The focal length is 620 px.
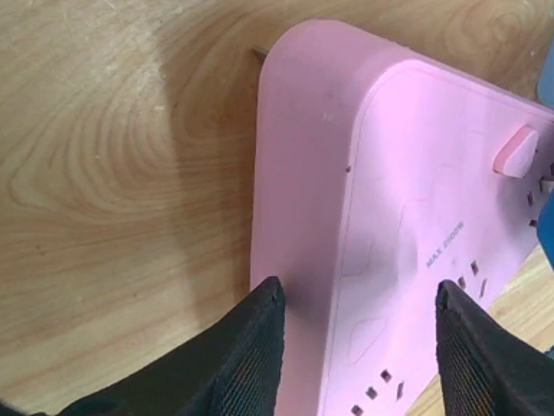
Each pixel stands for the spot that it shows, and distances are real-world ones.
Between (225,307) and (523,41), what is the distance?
0.138 m

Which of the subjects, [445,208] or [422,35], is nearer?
[445,208]

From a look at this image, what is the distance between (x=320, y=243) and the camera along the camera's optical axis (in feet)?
0.447

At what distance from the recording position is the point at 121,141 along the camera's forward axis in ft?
0.491

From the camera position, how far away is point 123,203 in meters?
0.155

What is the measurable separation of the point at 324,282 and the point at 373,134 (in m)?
0.036

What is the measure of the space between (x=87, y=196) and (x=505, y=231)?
0.383 feet

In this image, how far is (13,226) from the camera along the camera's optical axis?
14.4 cm

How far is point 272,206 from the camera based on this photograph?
0.145 m

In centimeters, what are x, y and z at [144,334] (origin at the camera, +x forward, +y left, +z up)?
(17.0, 3.4, -3.3)

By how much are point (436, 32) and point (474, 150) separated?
5.6 cm

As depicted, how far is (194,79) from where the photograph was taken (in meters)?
0.154

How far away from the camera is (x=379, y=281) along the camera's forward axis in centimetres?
14.8

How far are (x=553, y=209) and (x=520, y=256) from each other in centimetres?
4.6

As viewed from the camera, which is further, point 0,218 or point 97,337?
point 97,337

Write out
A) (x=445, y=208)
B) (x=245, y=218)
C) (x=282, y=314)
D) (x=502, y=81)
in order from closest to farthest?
(x=282, y=314) → (x=445, y=208) → (x=245, y=218) → (x=502, y=81)

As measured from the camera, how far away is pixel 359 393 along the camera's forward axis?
165mm

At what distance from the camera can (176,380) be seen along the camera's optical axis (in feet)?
0.284

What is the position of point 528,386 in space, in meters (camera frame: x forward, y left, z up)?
(0.078, -0.033, -0.024)

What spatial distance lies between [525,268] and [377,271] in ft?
0.465

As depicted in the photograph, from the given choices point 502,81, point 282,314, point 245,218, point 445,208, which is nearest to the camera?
point 282,314

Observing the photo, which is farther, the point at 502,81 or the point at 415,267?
the point at 502,81

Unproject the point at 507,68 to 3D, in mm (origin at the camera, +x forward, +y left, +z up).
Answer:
(212, -82, 50)
